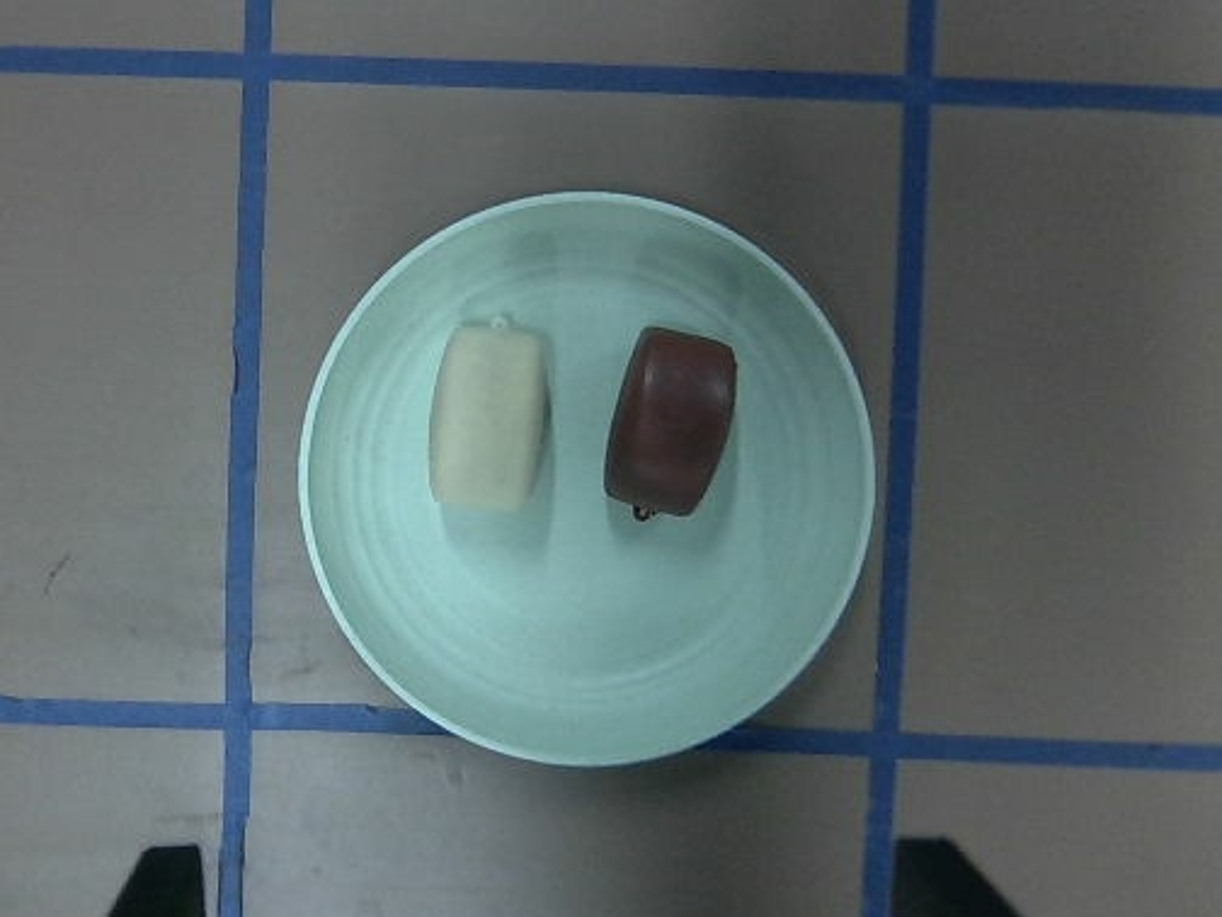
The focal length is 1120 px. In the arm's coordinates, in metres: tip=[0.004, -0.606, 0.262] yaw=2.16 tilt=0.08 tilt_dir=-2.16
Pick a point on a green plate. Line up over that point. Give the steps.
Green plate: pixel (561, 631)
Going straight down, the gripper lands at: (508, 599)
Gap right in the image ≈ 0.020 m
Gap up in the image ≈ -0.012 m
Image right, in the arm's axes = (cos(yaw), sin(yaw)) = (cos(2.16), sin(2.16)) = (-0.556, 0.831)
Image up, in the arm's axes = (-sin(yaw), cos(yaw)) = (-0.831, -0.556)
Move = gap right × image right + gap up × image up = 0.020 × (-0.556, 0.831) + (-0.012) × (-0.831, -0.556) = (-0.001, 0.023) m
New position = tip + move = (0.004, -0.606) + (-0.001, 0.023) = (0.003, -0.583) m
Distance to move = √((-0.001)² + 0.023²) = 0.023 m
Lined up to begin with (within 0.02 m)? 0.023 ≥ 0.02, so no
